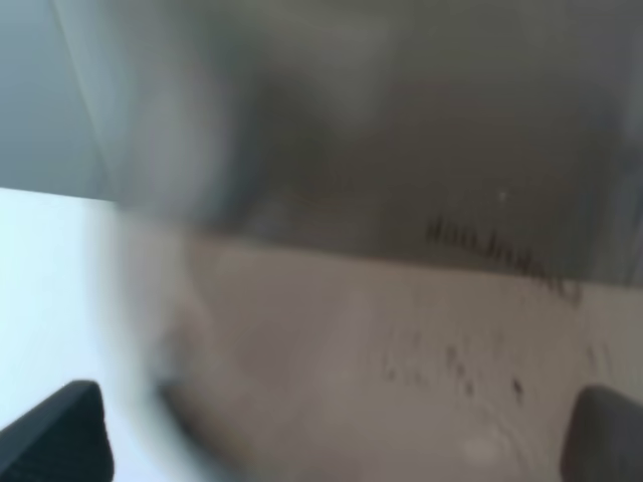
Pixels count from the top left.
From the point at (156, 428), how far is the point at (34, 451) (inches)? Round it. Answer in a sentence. I get 6 in.
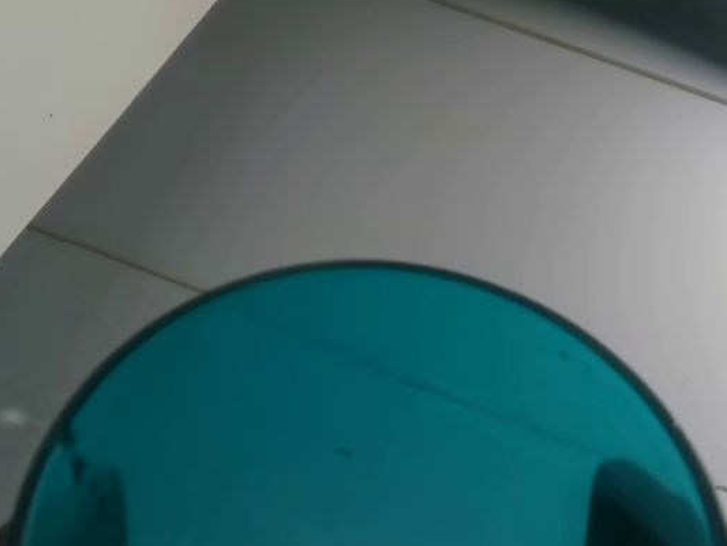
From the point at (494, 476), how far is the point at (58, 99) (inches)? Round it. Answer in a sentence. I get 12 in.
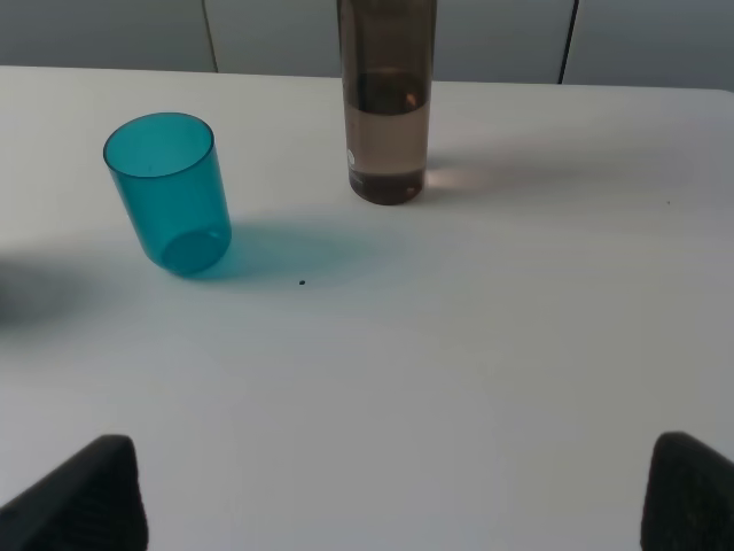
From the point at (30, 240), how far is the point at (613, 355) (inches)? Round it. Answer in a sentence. I get 16 in.
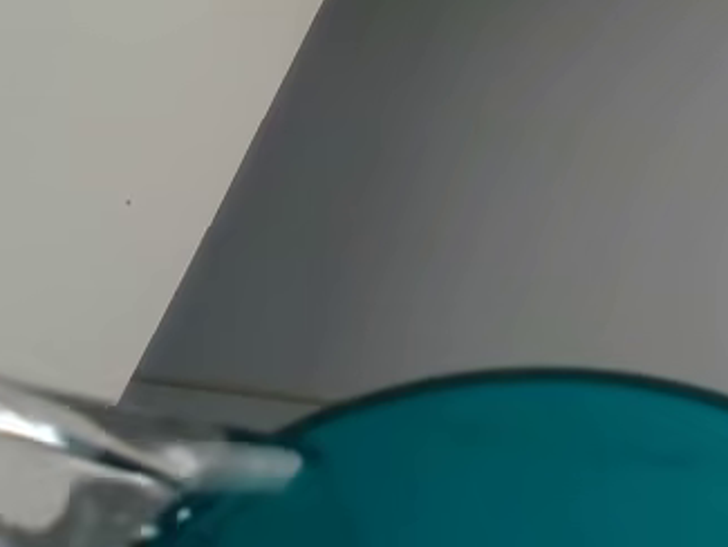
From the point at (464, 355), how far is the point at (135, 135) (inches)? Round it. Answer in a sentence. I get 8 in.
